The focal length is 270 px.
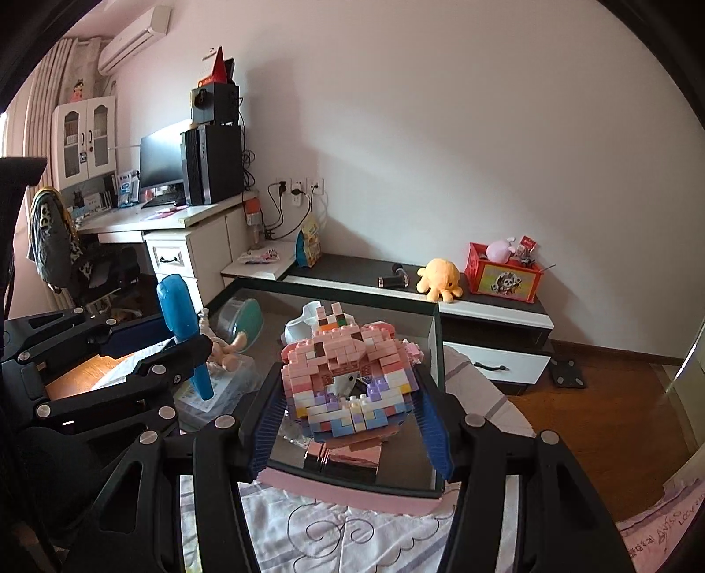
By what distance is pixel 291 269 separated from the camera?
118.8 cm

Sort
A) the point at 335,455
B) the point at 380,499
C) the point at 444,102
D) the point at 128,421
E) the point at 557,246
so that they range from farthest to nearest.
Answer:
1. the point at 557,246
2. the point at 444,102
3. the point at 335,455
4. the point at 380,499
5. the point at 128,421

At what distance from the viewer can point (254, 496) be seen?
0.168 metres

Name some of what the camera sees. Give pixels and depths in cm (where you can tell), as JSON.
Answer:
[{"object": "low cabinet", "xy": [485, 309], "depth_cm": 96.2}, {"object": "patterned sheet", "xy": [353, 538]}]

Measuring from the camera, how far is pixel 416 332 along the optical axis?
33.5 centimetres

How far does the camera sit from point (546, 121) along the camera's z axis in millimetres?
761

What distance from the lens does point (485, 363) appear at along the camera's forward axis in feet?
3.302

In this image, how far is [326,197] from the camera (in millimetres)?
1212

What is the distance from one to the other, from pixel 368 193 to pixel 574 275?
3.816ft

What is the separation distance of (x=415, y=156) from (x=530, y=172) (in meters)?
0.540

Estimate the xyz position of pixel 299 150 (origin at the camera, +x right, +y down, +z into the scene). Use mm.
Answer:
(-222, -711, 1118)

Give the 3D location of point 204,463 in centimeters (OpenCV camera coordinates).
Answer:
(-3.5, 4.0, 5.2)

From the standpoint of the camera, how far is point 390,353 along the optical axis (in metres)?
0.097

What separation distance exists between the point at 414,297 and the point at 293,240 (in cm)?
68.1

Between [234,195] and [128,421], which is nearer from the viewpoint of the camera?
[128,421]

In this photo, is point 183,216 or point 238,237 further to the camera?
point 238,237

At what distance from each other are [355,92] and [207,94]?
2.140ft

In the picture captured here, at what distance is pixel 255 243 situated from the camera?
1.287 m
